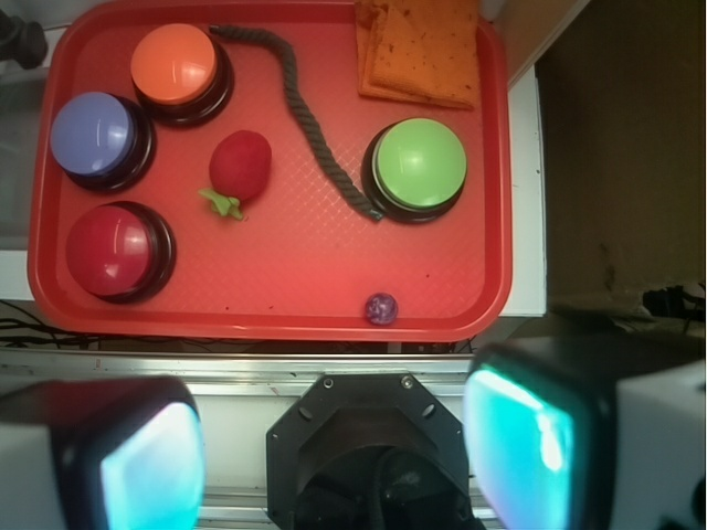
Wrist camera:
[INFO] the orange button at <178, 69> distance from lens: 278 mm.
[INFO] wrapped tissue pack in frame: N.
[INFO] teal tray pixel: Not found.
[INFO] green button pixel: <419, 166>
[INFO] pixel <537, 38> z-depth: 254 mm.
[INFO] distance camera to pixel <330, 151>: 301 mm.
